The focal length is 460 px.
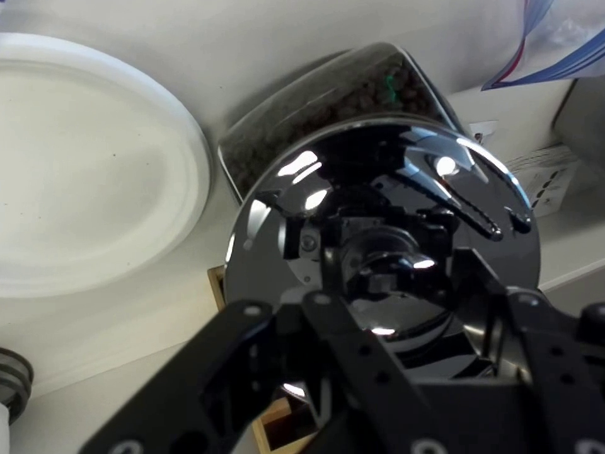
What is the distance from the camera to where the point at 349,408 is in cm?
8.5

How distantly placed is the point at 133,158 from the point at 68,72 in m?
0.081

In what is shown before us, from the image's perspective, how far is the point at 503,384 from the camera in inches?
3.73

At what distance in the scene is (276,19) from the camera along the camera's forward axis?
0.297m

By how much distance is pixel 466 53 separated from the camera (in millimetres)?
373

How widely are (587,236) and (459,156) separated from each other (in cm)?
54.0

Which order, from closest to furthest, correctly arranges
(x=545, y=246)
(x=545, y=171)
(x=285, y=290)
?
(x=285, y=290)
(x=545, y=171)
(x=545, y=246)

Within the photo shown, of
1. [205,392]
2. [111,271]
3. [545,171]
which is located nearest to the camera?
[205,392]

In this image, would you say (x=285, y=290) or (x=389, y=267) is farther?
(x=285, y=290)

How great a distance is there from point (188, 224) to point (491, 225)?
0.853ft

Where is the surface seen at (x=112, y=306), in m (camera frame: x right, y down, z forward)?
(-0.187, 0.079, 0.459)

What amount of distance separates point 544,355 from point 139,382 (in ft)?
1.735

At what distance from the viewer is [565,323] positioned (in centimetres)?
12.0

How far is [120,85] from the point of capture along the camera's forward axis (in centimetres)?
27.2

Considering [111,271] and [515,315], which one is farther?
[111,271]

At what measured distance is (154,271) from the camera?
441mm

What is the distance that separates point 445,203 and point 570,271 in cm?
50.4

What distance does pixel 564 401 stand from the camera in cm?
7.9

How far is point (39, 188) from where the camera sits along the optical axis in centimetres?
32.5

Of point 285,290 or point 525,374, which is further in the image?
point 285,290

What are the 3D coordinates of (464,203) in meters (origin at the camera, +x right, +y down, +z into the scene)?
(0.063, -0.009, 0.178)

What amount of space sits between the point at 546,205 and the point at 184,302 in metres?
0.478

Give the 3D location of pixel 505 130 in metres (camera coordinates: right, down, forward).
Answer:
(0.206, -0.098, 0.468)
